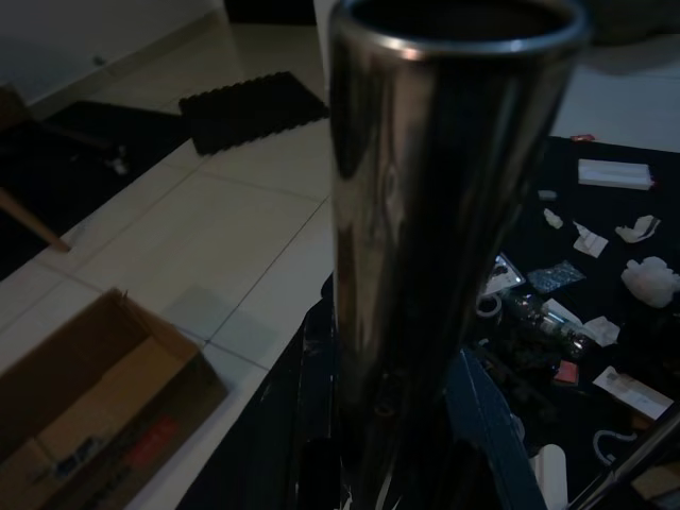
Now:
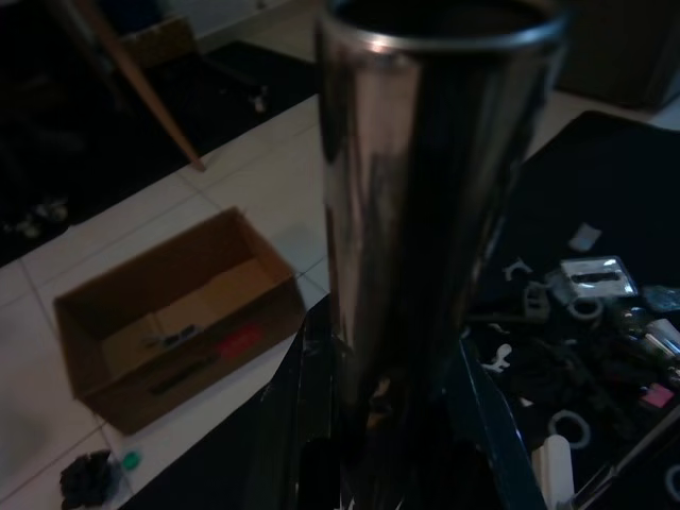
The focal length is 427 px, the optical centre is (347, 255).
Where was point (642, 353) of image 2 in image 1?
[544, 336]
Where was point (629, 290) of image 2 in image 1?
[518, 280]
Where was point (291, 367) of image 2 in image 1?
on the gripper
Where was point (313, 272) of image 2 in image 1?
[219, 337]
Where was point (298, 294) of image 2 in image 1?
[209, 367]
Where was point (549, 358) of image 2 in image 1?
hidden
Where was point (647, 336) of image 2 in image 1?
[543, 319]
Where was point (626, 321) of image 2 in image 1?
[523, 309]
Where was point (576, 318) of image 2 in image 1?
[481, 317]
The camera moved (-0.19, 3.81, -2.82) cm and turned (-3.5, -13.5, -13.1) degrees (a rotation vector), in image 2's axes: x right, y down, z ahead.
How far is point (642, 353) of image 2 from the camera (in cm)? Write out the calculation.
In image 1: (544, 336)
Lens distortion: small
Without the rotation = (544, 336) rotated by (3.5, 13.5, 13.1) degrees = (653, 380)
Shift in y = 380 - 353 = 27 px
Pixels from centre = 380 - 255 = 125 px
Depth = (focal length * move down - pixels from centre * move ahead) / shift = (427 * 3.81 - 125 * (-2.82)) / 27 = (1626.87 - (-352.5)) / 27 = 1979.37 / 27 = 73.3 cm
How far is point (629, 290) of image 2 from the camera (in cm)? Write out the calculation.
In image 1: (518, 280)
Lens distortion: small
Without the rotation = (518, 280) rotated by (3.5, 13.5, 13.1) degrees = (638, 311)
Shift in y = 311 - 290 = 21 px
Pixels from centre = 311 - 255 = 56 px
Depth = (focal length * move down - pixels from centre * move ahead) / shift = (427 * 3.81 - 56 * (-2.82)) / 21 = (1626.87 - (-157.92)) / 21 = 1784.79 / 21 = 85.0 cm
